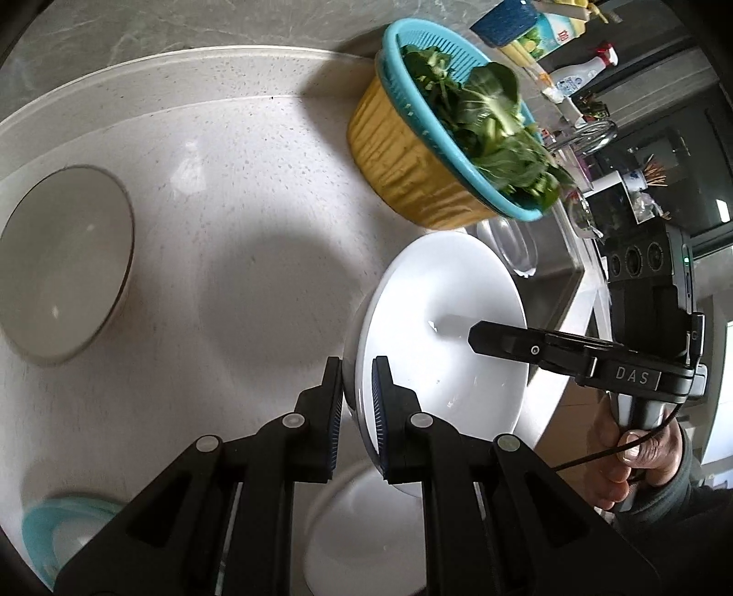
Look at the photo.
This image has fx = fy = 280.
Depth reading at the spot at (x=412, y=357) (cm)? Spell it out. seventeen centimetres
Depth reading at the spot at (x=311, y=399) (cm)? Spell it out. nine centimetres
Depth reading at the spot at (x=505, y=346) (cm)? Spell it out. sixteen centimetres
